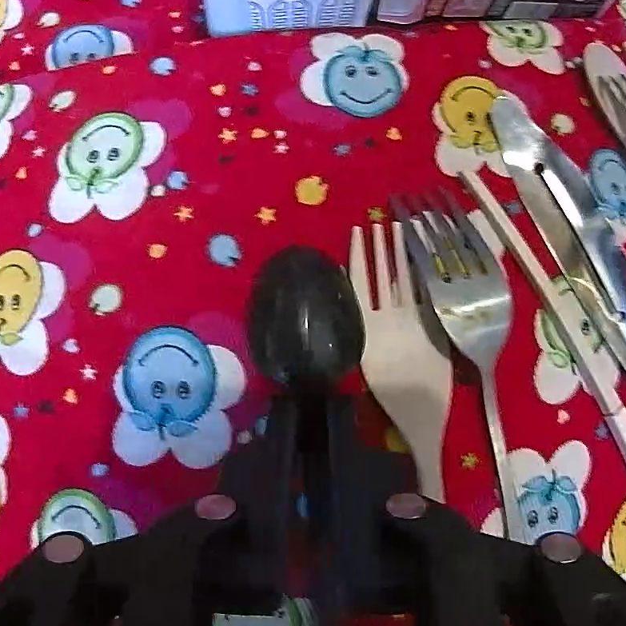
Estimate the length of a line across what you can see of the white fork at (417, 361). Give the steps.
True size ≈ 2.4 cm
Opposite edges: (361, 369), (449, 357)
Apparent size = √((449 - 361)² + (369 - 357)²) = 89 px
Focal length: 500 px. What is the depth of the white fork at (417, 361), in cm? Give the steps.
Depth = focal length · true size / apparent size = 500 · 2.4 / 89 = 13.5 cm
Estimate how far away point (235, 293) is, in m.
0.132
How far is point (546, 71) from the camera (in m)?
0.160
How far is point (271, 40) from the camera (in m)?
0.154
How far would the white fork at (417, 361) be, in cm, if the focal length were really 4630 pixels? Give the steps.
Depth = focal length · true size / apparent size = 4630 · 2.4 / 89 = 124.9 cm
